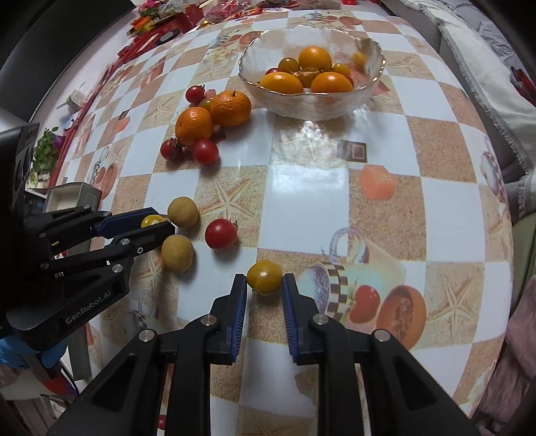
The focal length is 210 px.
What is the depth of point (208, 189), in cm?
16.6
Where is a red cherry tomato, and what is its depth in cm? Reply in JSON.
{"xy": [220, 233], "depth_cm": 13.6}
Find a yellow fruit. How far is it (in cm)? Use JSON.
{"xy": [183, 212], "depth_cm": 14.6}
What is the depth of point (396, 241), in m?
0.121
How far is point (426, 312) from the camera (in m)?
0.103
